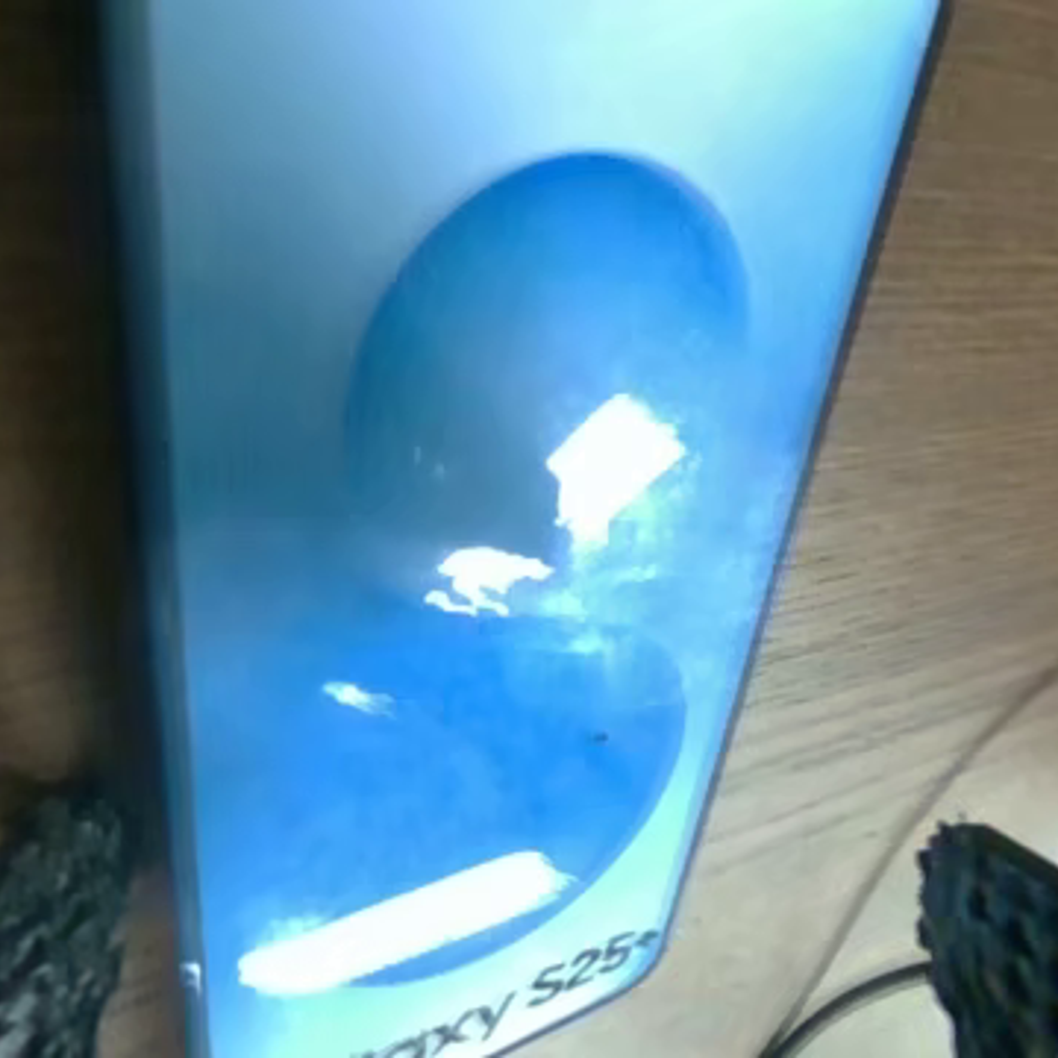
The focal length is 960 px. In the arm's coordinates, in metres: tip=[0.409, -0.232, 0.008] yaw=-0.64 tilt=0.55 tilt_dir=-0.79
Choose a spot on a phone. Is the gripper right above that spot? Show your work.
Phone: at (480, 504)
Going straight down, the gripper lands at: (457, 768)
Offset right in the image ≈ 0.004 m
Offset up in the image ≈ 0.033 m
Image right, in the arm's axes = (cos(yaw), sin(yaw)) = (cos(-0.64), sin(-0.64)) = (0.802, -0.597)
Image up, in the arm's axes = (-sin(yaw), cos(yaw)) = (0.597, 0.802)
Move = offset right × image right + offset up × image up = 0.004 × (0.802, -0.597) + 0.033 × (0.597, 0.802) = (0.023, 0.024) m
Target = tip + move = (0.409, -0.232) + (0.023, 0.024) = (0.432, -0.208) m
Length of the move = √(0.023² + 0.024²) = 0.033 m
Lined up (within 0.02 m)? 0.033 ≥ 0.02, so no
